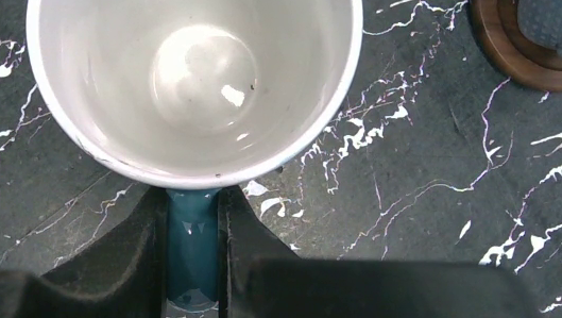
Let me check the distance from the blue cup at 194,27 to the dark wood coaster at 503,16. 0.170 meters.
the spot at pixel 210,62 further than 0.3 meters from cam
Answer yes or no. No.
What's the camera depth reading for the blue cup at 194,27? 0.144 meters.
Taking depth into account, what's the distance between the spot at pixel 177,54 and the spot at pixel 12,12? 0.112 meters.
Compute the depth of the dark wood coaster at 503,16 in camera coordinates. 0.241 meters.
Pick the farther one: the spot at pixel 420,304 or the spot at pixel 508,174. The spot at pixel 508,174.
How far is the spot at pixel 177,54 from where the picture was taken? 0.144 meters.
